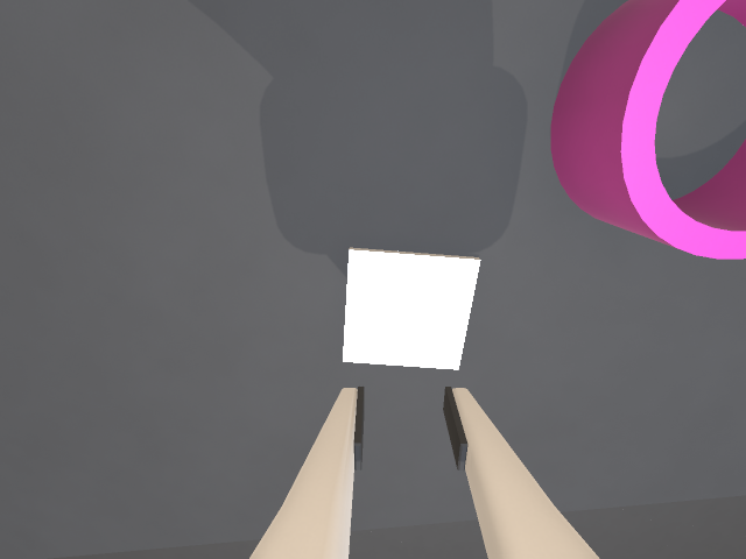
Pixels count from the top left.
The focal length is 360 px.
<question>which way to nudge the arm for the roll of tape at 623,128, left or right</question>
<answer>Hmm, right.</answer>
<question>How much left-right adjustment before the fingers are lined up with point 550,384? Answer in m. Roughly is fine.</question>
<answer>0.09m right to line up with point 550,384.</answer>
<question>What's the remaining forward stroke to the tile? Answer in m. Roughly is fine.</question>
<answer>0.06m along the approach axis.</answer>
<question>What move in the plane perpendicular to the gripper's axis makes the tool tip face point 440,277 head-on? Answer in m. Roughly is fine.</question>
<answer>0.02m right and 0.02m up, roughly.</answer>
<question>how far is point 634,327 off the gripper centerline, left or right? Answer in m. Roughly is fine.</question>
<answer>I'd say 0.13m right.</answer>
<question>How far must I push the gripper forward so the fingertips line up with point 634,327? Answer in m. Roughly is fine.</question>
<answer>Looks like 0.06m.</answer>
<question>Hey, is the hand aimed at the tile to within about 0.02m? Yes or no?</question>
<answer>Yes.</answer>
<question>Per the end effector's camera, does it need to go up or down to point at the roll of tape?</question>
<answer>Nudge it up.</answer>
